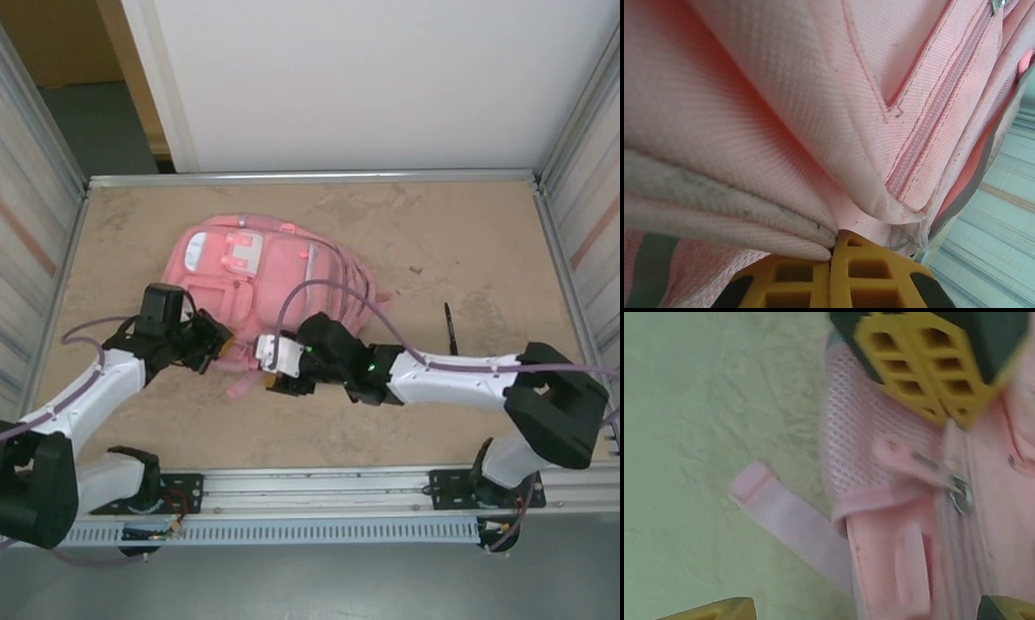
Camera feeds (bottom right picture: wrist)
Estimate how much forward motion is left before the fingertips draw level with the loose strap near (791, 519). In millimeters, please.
110
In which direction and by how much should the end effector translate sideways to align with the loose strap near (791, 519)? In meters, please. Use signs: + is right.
-0.041
